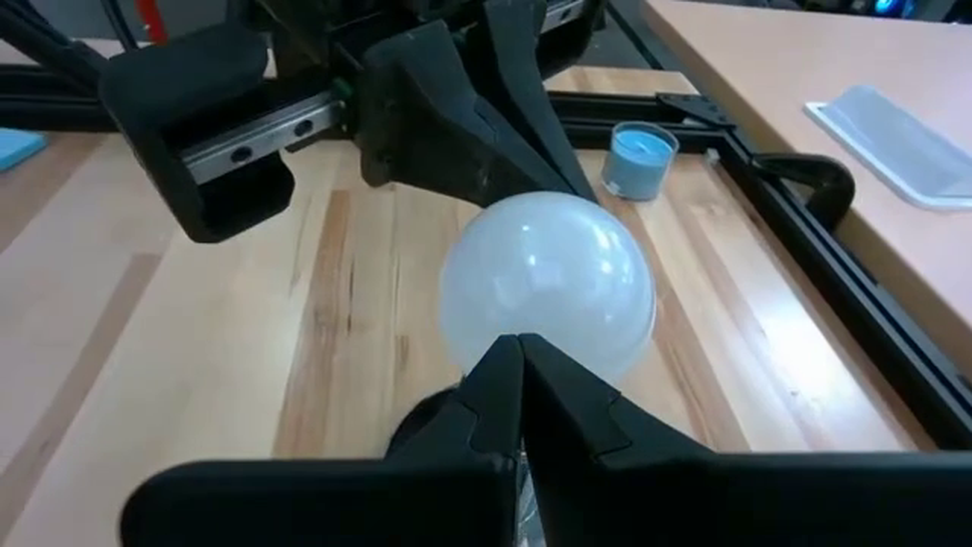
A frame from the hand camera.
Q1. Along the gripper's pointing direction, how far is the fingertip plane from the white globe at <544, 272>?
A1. 20 millimetres

